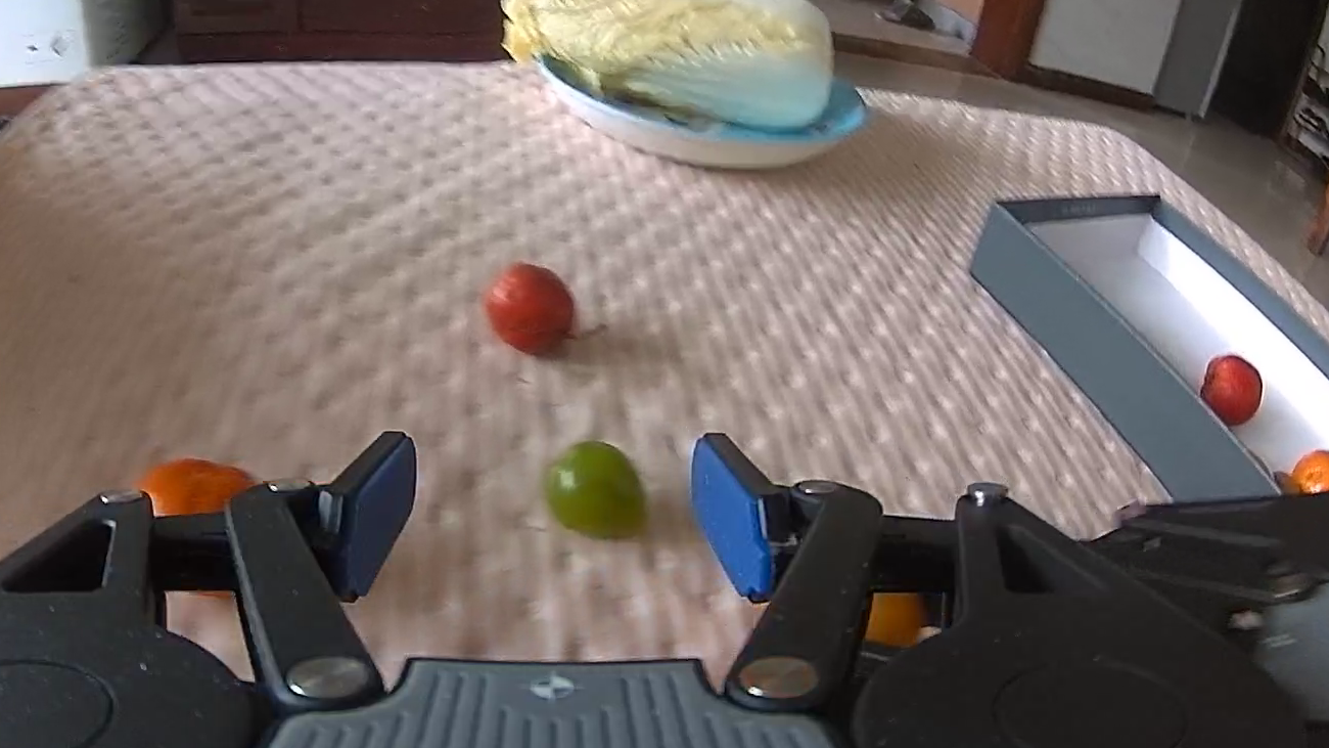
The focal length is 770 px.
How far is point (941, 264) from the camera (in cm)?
35.5
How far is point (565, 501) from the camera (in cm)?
20.2
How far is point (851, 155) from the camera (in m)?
0.449
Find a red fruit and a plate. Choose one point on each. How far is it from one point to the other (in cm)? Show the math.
Red fruit: pixel (532, 306), depth ≈ 26.3 cm
Plate: pixel (707, 144), depth ≈ 38.8 cm
Difference in the image plane ≈ 11.7 cm
Depth difference = 38.8 - 26.3 = 12.5 cm
Distance = √(difference in the image plane² + depth difference²) = √(11.7² + 12.5²) = 17.1 cm
